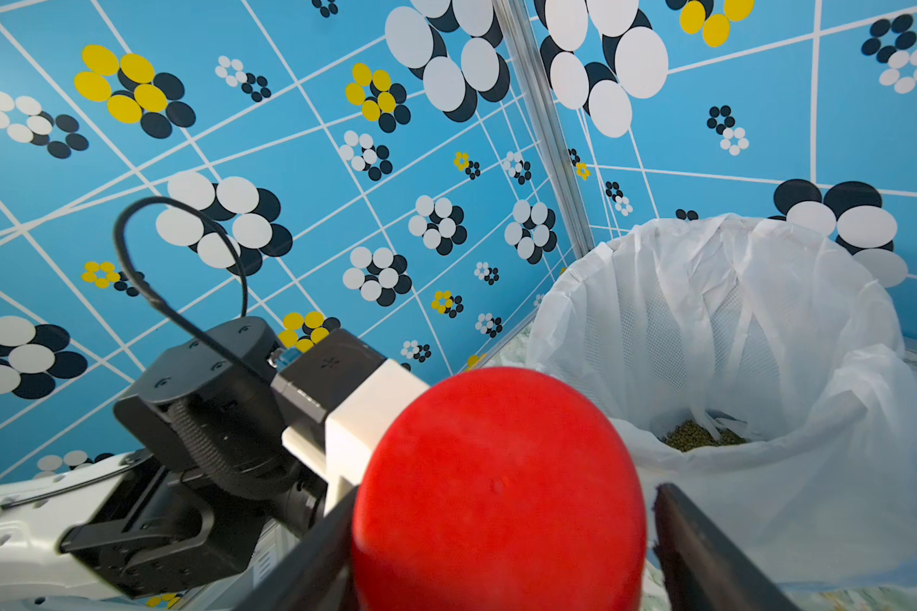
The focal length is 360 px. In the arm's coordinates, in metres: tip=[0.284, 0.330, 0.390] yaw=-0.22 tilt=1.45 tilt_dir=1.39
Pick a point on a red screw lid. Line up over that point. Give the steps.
Red screw lid: at (498, 503)
Spot straight below the gripper: (506, 504)
Error right in the picture ≈ 0.007 m (measured in the arm's xy plane; from this camera angle, the point appears left of the landing spot)
Error up in the picture ≈ -0.011 m
Picture right, in the arm's axes = (cos(yaw), sin(yaw)) = (cos(-0.22), sin(-0.22)) = (0.976, -0.218)
Picture up, in the arm's axes = (-sin(yaw), cos(yaw)) = (0.218, 0.976)
Move = error right · picture right + error up · picture up = 0.007 · (0.976, -0.218) + (-0.011) · (0.218, 0.976) = (0.004, -0.012) m
Target = tip + move = (0.284, 0.330) + (0.004, -0.012) = (0.288, 0.318) m
Length of the move = √(0.004² + (-0.012)²) = 0.013 m
Already lined up (within 0.02 m)? 0.013 < 0.02, so yes
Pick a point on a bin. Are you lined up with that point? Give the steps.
Bin: at (722, 296)
Spot straight below the gripper: (506, 504)
Error right in the picture ≈ 0.162 m
Error up in the picture ≈ 0.245 m
Picture right, in the arm's axes = (cos(yaw), sin(yaw)) = (cos(-0.22), sin(-0.22)) = (0.976, -0.218)
Picture up, in the arm's axes = (-sin(yaw), cos(yaw)) = (0.218, 0.976)
Move = error right · picture right + error up · picture up = 0.162 · (0.976, -0.218) + 0.245 · (0.218, 0.976) = (0.212, 0.204) m
Target = tip + move = (0.284, 0.330) + (0.212, 0.204) = (0.496, 0.534) m
Length of the move = √(0.212² + 0.204²) = 0.294 m
Lined up (within 0.02 m)? 0.294 ≥ 0.02, so no
